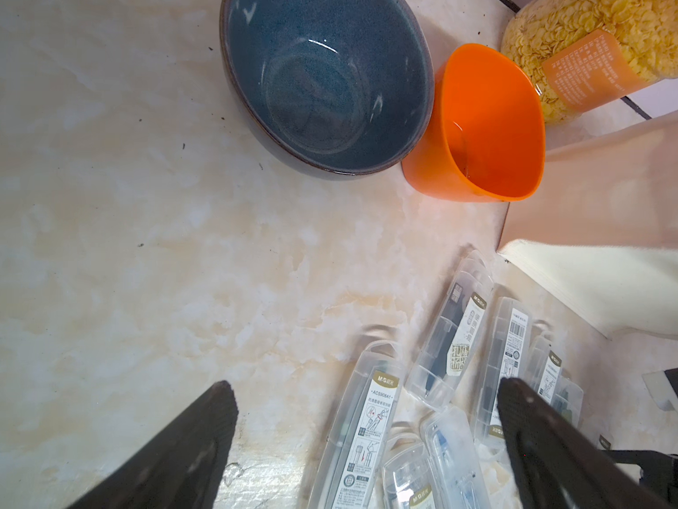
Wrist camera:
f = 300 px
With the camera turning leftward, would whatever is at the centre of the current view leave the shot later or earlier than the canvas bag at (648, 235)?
Later
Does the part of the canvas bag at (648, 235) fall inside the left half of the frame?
No
